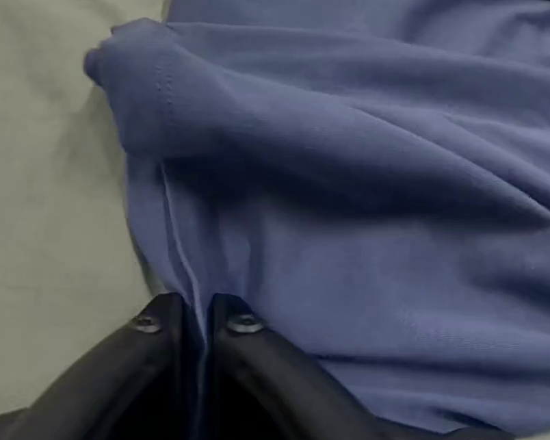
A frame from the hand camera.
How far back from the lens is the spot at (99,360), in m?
About 0.075 m.
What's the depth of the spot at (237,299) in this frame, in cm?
About 10.4 cm.
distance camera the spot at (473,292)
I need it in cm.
About 12.4 cm.
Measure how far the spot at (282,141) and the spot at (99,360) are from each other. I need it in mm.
About 75 mm.
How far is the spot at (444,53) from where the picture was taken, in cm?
About 15.2 cm.
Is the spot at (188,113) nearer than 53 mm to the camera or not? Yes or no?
No.
